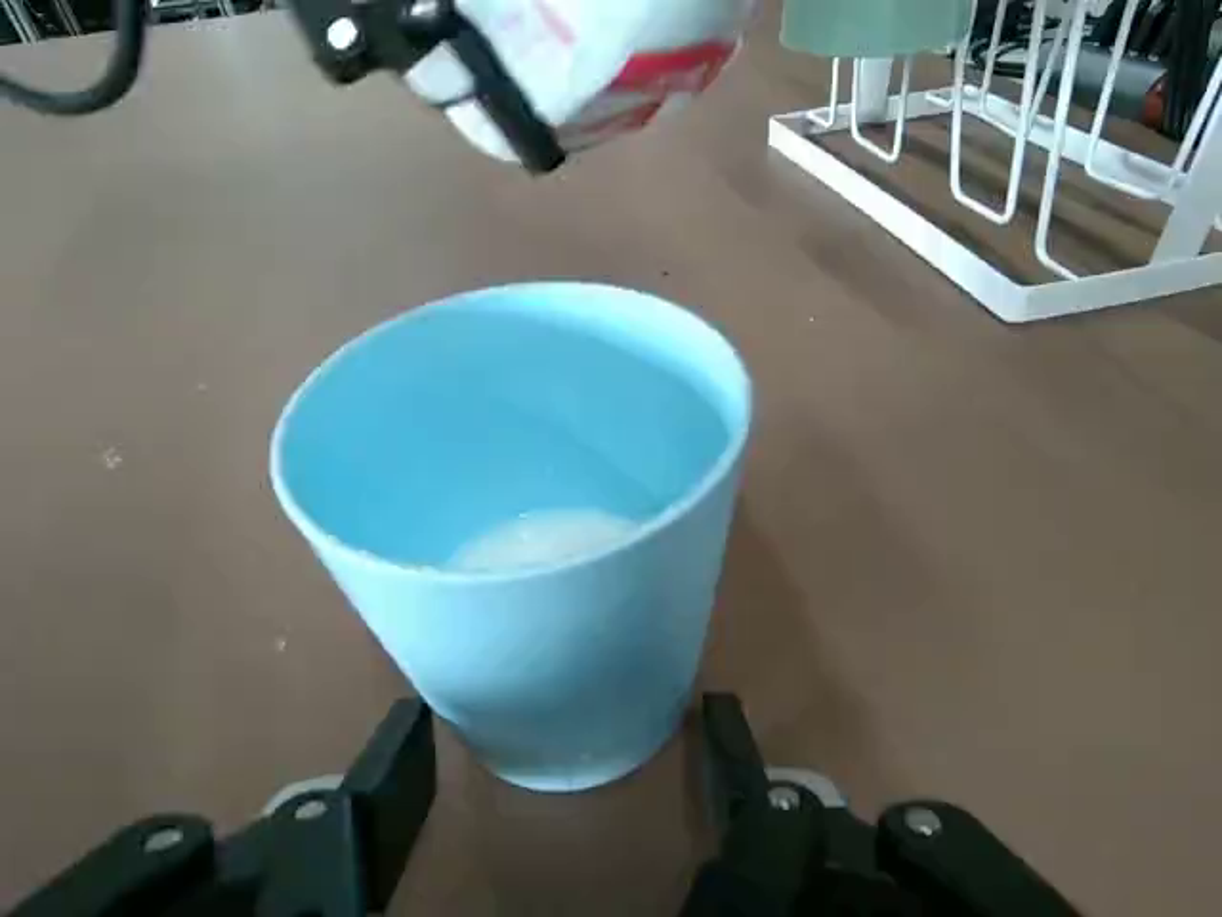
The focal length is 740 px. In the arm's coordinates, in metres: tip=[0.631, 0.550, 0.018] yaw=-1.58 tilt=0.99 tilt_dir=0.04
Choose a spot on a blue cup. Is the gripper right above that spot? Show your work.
Blue cup: at (554, 572)
Going straight down, the gripper lands at: (578, 746)
Gap right in the image: about 0.007 m, after correcting for the viewing angle (in raw pixels, the point is left of the landing spot)
Gap up in the image: about -0.023 m, after correcting for the viewing angle (in raw pixels, the point is above the landing spot)
Image right, in the arm's axes = (cos(yaw), sin(yaw)) = (cos(-1.58), sin(-1.58)) = (-0.009, -1.000)
Image up, in the arm's axes = (-sin(yaw), cos(yaw)) = (1.000, -0.009)
Move = gap right * image right + gap up * image up = 0.007 * (-0.009, -1.000) + (-0.023) * (1.000, -0.009) = (-0.023, -0.007) m
Goal = tip + move = (0.631, 0.550) + (-0.023, -0.007) = (0.608, 0.543) m
Distance to move = sqrt((-0.023)^2 + (-0.007)^2) = 0.024 m
Lined up (within 0.02 m)? 0.024 >= 0.02, so no
